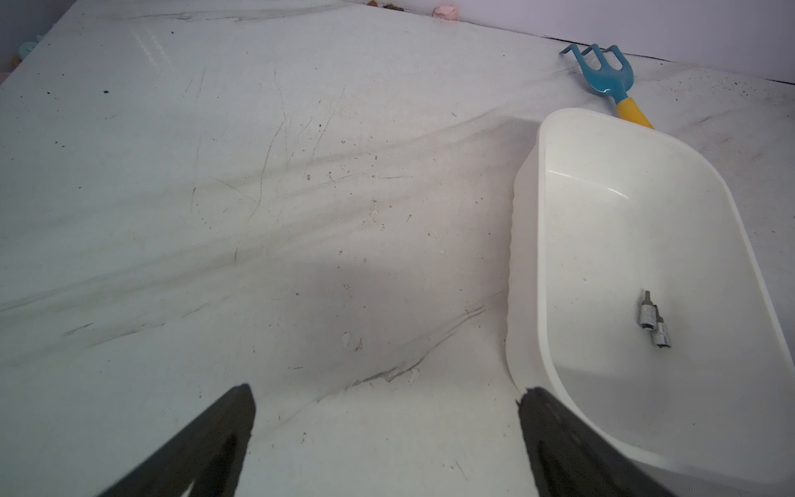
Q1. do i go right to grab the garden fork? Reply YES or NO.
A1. YES.

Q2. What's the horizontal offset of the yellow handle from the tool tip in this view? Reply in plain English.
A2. It's 28.3 centimetres right.

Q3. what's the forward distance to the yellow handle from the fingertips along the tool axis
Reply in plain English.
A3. Close to 30.3 centimetres.

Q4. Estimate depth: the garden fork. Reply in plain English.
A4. Depth: 34.9 centimetres.

